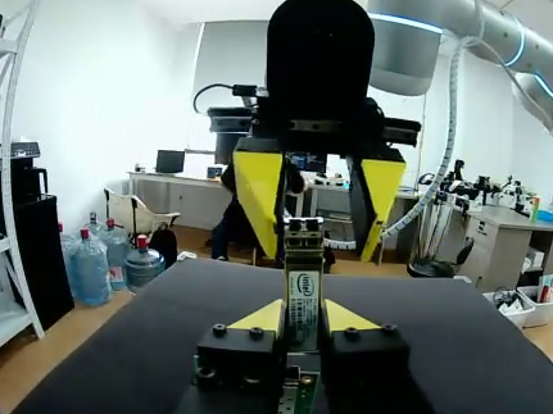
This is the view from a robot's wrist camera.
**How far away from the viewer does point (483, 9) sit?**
Approx. 7.8 inches

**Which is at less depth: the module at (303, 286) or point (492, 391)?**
The module at (303, 286)

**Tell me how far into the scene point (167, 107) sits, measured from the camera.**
Approx. 115.8 inches

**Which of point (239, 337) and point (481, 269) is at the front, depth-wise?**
Point (239, 337)

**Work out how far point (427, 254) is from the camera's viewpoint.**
Approx. 86.9 inches

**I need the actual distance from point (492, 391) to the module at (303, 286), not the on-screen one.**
Approx. 13.4 inches

